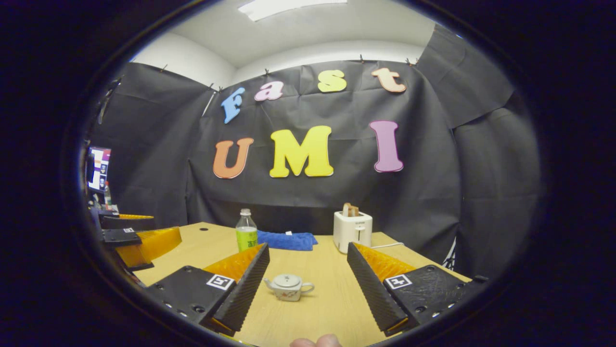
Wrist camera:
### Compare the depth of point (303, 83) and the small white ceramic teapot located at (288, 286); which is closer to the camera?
the small white ceramic teapot located at (288, 286)

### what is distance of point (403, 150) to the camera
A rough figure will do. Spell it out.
seven hundred eight millimetres

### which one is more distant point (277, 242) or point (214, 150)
point (214, 150)

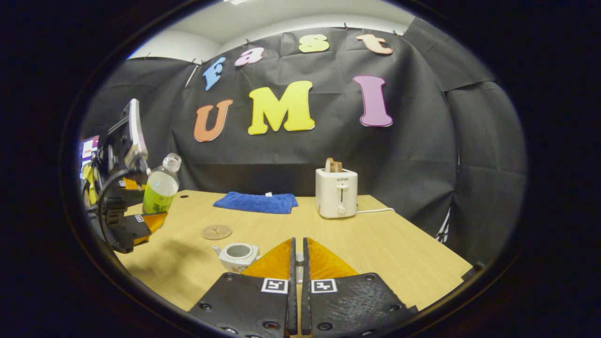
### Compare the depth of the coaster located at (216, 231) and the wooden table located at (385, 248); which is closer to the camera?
the wooden table

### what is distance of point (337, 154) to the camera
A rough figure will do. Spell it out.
seven hundred five millimetres

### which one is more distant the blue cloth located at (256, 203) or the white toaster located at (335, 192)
the blue cloth

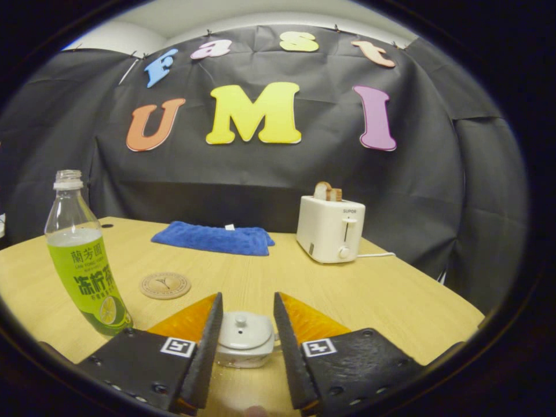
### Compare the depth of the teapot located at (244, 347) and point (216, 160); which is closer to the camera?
the teapot located at (244, 347)

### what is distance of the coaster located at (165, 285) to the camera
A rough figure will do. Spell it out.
two hundred fifty-six millimetres

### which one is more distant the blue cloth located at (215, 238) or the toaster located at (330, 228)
the blue cloth

